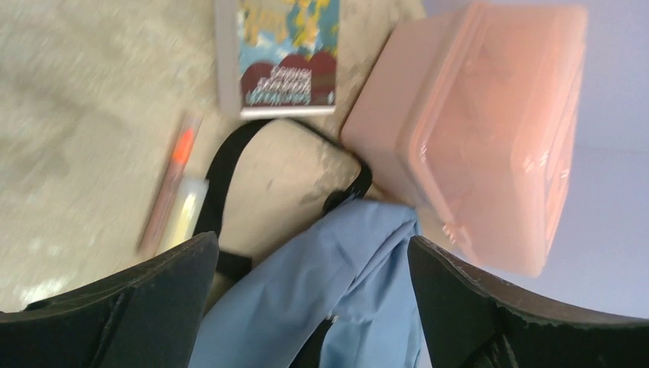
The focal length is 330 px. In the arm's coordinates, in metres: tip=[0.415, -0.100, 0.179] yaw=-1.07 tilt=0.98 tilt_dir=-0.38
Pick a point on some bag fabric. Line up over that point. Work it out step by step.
Bag fabric: at (334, 277)
Going straight down, the gripper lands at: (155, 176)
Gap right in the image ≈ 0.108 m
Gap up in the image ≈ -0.099 m
Image right, in the arm's axes = (cos(yaw), sin(yaw)) = (cos(-1.07), sin(-1.07)) = (0.480, -0.877)
Image up, in the arm's axes = (-sin(yaw), cos(yaw)) = (0.877, 0.480)
Move = gap right · image right + gap up · image up = 0.108 · (0.480, -0.877) + (-0.099) · (0.877, 0.480) = (-0.035, -0.142) m
Target = tip + move = (0.415, -0.100) + (-0.035, -0.142) = (0.380, -0.242) m
Distance to move = √((-0.035)² + (-0.142)²) = 0.146 m
Lined up already (within 0.02 m)? 0.146 ≥ 0.02, so no
